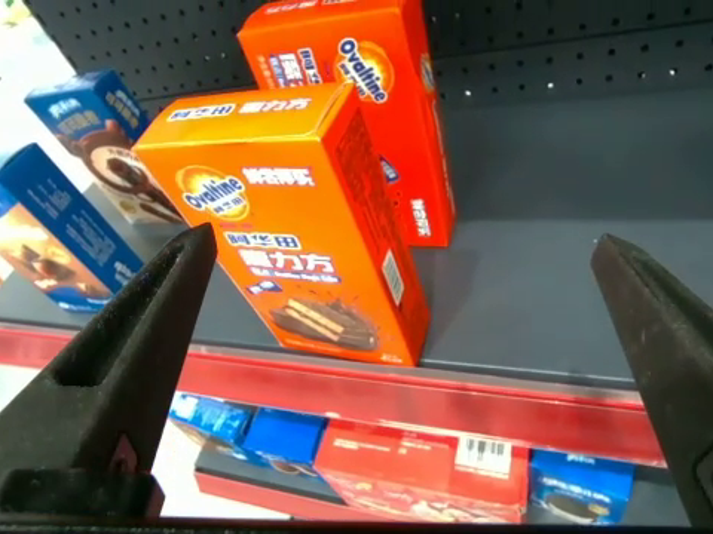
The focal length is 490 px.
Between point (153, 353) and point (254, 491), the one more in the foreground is point (153, 353).
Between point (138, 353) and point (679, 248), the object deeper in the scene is point (679, 248).
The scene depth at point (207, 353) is 14.5 inches.
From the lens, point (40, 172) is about 13.5 inches away.
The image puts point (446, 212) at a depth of 14.2 inches.
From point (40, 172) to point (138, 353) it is 12.7 inches.
